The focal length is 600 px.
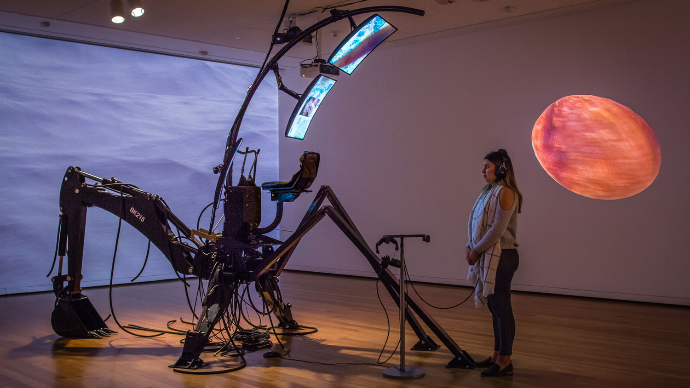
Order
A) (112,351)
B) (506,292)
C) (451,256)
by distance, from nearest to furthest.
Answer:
(506,292) → (112,351) → (451,256)

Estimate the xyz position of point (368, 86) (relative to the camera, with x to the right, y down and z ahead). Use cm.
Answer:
(34, -158, 875)

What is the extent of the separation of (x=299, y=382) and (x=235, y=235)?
128 centimetres

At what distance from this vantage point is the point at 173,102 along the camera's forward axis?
880 centimetres

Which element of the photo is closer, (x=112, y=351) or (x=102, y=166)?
(x=112, y=351)

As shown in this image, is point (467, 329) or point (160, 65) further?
point (160, 65)

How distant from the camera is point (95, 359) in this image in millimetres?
4262

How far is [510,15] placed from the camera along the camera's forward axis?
267 inches

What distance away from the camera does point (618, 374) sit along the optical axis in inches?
150

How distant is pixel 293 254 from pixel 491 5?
200 inches

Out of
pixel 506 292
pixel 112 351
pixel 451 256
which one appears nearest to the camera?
pixel 506 292

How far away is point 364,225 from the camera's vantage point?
8789mm

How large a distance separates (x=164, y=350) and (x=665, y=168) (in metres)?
5.29

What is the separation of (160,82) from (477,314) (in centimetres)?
561

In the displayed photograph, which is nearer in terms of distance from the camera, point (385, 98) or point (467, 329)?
point (467, 329)

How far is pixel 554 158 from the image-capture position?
17.2 feet

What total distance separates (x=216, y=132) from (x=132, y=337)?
491cm

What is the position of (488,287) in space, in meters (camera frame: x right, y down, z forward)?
(0.89, 0.58, 3.72)

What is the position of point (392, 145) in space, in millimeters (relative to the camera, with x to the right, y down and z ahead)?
(672, -685, 8422)

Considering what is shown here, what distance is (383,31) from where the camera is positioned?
16.6 feet

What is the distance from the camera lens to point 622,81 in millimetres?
6539

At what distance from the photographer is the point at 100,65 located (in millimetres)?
8055

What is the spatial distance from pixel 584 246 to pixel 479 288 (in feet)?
11.4
